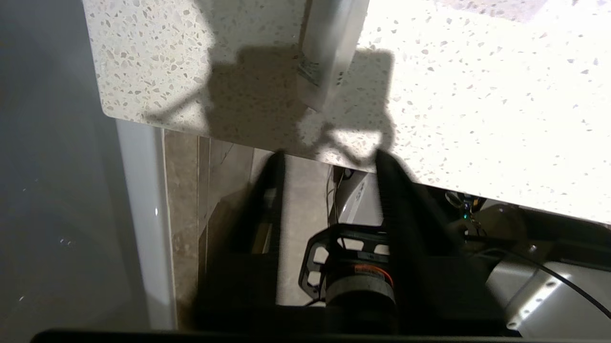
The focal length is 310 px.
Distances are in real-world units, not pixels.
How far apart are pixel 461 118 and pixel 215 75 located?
0.554ft

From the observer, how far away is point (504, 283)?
372 millimetres

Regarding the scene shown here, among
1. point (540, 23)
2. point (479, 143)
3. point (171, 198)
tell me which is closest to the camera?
point (540, 23)

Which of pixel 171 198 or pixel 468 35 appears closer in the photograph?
pixel 468 35

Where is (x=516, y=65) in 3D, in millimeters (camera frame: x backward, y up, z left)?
(-189, 67, -132)

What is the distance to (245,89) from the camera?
8.34 inches

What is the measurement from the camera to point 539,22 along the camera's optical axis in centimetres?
17.6

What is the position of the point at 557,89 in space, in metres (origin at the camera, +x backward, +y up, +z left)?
(-0.193, 0.054, -0.161)

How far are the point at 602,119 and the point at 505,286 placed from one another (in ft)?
0.821

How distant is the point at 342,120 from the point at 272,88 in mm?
53

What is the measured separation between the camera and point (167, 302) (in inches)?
25.28

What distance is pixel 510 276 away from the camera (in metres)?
0.364

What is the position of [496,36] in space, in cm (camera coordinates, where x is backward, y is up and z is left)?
(-18.2, 8.2, -11.5)

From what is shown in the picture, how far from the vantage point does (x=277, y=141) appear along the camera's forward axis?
0.231 m

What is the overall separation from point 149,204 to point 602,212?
527 millimetres

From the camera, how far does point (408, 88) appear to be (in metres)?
0.203

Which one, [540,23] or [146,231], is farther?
[146,231]

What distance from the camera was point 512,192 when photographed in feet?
0.771

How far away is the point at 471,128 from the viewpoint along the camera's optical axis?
0.213 metres

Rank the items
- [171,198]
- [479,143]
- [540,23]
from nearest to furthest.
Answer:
[540,23] < [479,143] < [171,198]

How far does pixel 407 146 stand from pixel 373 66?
2.50 inches

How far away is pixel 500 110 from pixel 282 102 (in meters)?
0.146
